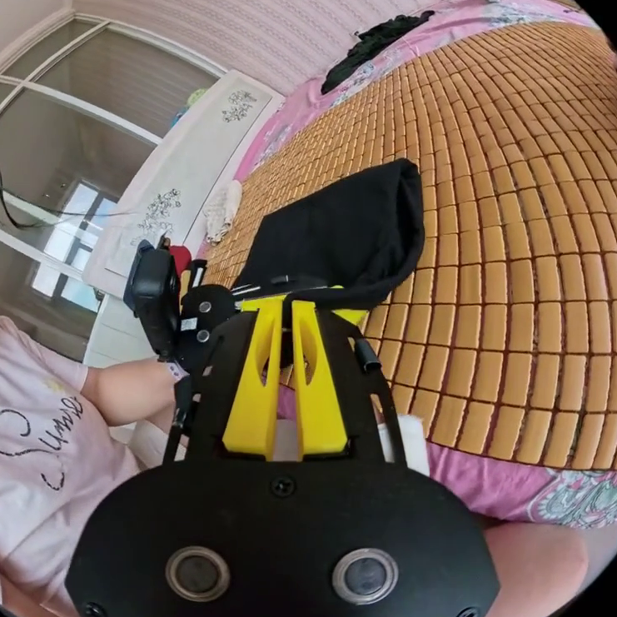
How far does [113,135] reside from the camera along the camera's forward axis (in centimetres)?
98.3

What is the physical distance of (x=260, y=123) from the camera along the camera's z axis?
1448 mm

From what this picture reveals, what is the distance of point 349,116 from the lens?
22.08 inches

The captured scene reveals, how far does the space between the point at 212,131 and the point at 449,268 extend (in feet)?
5.80

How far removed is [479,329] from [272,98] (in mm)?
2291

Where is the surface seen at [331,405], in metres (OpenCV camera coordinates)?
(0.008, 0.030, 0.070)

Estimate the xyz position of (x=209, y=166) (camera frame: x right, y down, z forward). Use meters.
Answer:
(-0.632, -0.936, 1.266)

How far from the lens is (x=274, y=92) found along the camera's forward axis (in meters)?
1.51

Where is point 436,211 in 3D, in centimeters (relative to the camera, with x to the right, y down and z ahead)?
(17.2, -12.6, 26.9)

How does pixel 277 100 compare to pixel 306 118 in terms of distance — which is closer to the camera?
pixel 306 118

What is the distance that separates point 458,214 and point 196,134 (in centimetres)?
170.6

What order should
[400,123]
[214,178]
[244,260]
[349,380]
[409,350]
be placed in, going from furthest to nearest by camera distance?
[214,178] → [244,260] → [400,123] → [409,350] → [349,380]

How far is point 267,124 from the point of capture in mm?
1415

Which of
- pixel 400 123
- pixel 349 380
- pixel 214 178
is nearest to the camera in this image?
pixel 349 380

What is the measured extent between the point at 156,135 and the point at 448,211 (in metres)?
1.90

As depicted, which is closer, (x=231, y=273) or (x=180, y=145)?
(x=231, y=273)

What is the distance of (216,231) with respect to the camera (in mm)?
995

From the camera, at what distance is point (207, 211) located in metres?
1.09

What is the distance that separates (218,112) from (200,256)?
115.5 cm

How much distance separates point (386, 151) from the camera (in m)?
0.39

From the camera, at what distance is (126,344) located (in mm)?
1174

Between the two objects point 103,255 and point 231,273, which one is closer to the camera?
point 231,273

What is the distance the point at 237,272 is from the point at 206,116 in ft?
4.85
